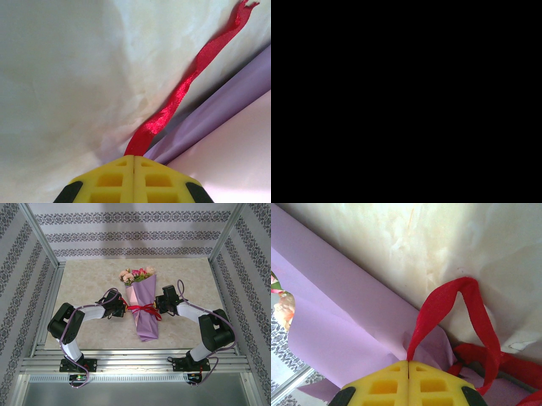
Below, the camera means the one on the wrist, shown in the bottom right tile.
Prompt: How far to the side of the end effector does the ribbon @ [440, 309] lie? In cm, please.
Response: 1.9 centimeters to the right

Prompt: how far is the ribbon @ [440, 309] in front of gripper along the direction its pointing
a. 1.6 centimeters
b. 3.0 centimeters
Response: a

